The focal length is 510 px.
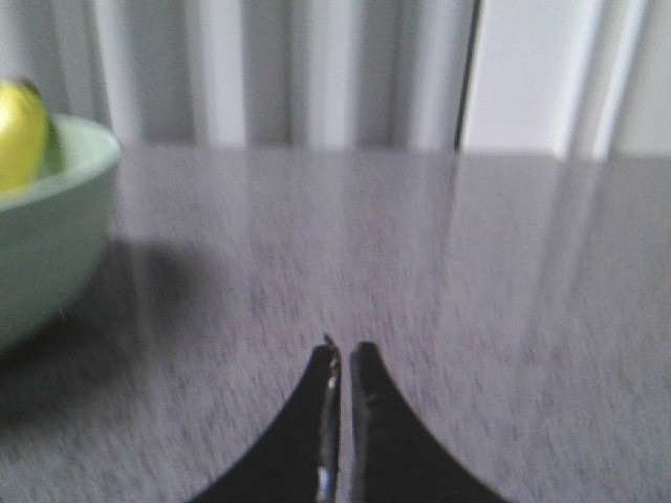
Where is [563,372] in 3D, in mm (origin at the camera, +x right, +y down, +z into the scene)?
(109, 64, 252)

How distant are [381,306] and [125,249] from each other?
18.6 cm

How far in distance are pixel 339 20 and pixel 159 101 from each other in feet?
0.804

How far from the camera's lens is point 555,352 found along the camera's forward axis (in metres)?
0.266

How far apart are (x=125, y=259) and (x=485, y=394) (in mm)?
245

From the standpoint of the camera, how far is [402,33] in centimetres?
62.5

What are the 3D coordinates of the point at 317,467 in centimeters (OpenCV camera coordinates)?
(-0.3, 3.1, 7.0)

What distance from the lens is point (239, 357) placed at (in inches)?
9.97

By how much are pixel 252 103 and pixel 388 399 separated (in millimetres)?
598

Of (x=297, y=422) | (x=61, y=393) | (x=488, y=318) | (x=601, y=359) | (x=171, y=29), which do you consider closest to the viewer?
(x=297, y=422)

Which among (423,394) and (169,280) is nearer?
(423,394)

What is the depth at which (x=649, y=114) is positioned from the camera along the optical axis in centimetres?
65.4

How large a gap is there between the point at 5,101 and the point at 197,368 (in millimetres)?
180

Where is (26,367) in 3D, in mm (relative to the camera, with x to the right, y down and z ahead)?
(-145, 59, 241)

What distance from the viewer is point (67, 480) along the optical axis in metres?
0.185

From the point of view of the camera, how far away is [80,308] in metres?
0.288

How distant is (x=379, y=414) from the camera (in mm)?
83

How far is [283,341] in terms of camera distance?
10.52 inches

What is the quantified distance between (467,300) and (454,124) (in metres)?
0.402

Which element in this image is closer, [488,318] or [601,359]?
[601,359]

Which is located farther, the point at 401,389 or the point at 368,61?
the point at 368,61

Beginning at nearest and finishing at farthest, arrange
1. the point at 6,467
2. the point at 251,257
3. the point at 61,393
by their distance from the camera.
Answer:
the point at 6,467 → the point at 61,393 → the point at 251,257

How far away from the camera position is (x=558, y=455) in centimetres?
20.4
